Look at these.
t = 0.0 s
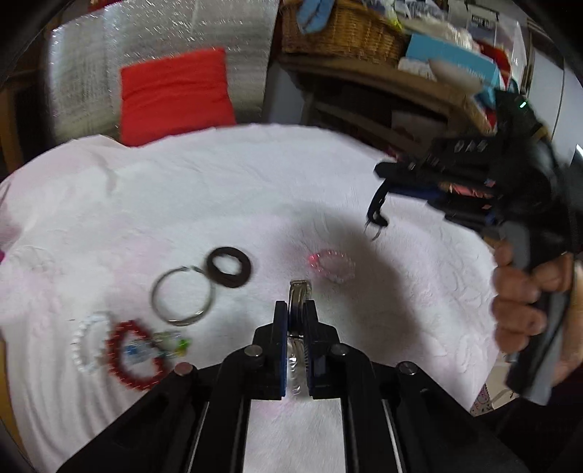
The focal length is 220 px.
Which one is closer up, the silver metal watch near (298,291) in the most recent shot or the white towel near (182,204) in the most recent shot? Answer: the silver metal watch
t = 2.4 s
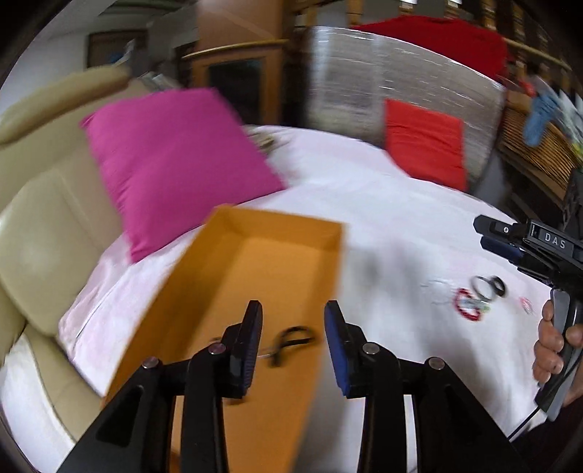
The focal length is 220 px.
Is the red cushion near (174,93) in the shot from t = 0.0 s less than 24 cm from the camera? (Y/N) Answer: N
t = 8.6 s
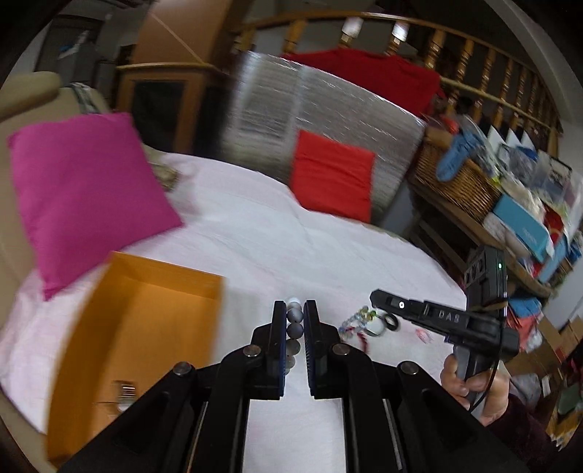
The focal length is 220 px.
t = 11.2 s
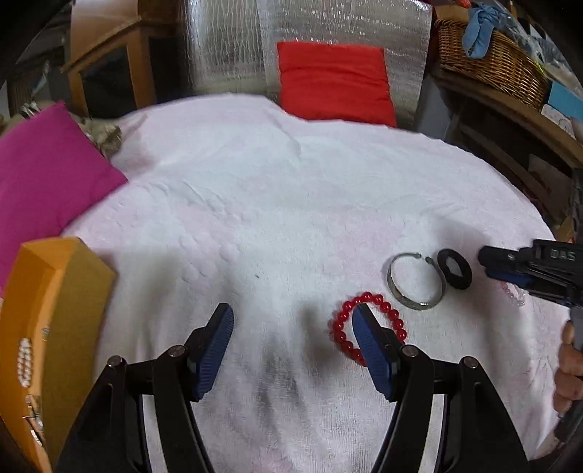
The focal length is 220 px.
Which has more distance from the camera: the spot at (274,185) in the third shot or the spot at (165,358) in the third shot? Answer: the spot at (274,185) in the third shot
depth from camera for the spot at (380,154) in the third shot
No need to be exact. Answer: 105 cm
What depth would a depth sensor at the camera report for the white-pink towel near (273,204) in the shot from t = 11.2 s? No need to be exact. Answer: 26 cm
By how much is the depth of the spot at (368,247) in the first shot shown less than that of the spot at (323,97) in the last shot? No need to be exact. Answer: 32 cm
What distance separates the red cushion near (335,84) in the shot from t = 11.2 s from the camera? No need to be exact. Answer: 58 cm
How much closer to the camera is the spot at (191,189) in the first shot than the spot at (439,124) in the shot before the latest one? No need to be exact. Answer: 45 cm
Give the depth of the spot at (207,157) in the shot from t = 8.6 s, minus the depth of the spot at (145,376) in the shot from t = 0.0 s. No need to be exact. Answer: 89 cm
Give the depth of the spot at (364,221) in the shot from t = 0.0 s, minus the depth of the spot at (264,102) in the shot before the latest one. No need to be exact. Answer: -58 cm
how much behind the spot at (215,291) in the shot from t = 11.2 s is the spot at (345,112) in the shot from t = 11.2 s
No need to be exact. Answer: 41 cm
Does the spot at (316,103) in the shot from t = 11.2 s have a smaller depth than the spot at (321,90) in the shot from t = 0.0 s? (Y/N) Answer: Y
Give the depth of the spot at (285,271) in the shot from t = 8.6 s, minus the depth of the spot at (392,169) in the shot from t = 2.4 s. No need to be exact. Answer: -12 cm
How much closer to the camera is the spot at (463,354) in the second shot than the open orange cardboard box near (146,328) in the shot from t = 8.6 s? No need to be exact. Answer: 5 cm
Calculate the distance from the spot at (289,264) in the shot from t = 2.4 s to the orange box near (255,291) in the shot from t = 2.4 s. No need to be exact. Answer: 7 cm
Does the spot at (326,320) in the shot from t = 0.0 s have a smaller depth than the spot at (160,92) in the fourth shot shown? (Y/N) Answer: Y
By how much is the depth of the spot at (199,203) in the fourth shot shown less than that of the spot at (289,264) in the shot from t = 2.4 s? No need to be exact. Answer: 7 cm
